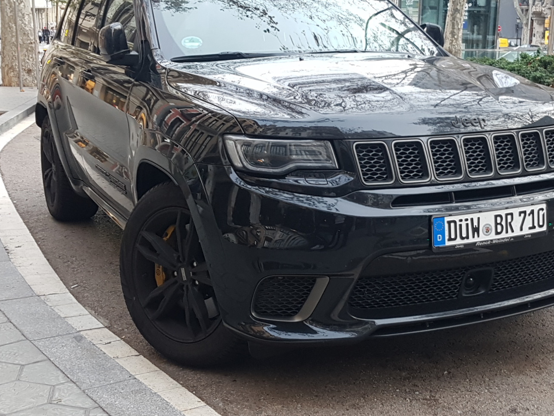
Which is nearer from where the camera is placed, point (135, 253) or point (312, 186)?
point (312, 186)

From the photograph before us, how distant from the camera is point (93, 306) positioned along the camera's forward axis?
4.60 meters

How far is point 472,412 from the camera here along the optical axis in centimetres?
325

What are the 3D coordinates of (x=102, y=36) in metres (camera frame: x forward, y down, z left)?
(4.36, -0.88, 0.88)

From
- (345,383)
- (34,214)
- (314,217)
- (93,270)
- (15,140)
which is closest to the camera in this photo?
(314,217)

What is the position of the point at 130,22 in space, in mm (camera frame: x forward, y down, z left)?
(4628, -1011, 790)

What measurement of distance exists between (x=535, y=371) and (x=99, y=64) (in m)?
2.95

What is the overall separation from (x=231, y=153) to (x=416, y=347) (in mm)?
1438

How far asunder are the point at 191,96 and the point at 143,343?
126 cm

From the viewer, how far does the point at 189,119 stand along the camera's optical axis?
134 inches

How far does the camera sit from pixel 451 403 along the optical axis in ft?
10.9

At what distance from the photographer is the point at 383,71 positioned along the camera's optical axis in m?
3.86

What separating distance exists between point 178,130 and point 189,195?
1.03ft

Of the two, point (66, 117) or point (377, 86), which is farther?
point (66, 117)

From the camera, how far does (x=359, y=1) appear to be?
4924 millimetres

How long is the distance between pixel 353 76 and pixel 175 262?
1132 millimetres

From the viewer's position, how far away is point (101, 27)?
521 cm

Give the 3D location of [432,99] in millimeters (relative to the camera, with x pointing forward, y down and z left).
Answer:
(3351, -443, -635)

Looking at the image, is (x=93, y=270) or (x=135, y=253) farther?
(x=93, y=270)

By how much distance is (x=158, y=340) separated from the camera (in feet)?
12.2

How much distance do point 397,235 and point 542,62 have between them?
740 inches

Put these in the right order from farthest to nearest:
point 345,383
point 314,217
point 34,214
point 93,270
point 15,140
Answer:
1. point 15,140
2. point 34,214
3. point 93,270
4. point 345,383
5. point 314,217

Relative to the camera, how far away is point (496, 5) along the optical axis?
30429 mm
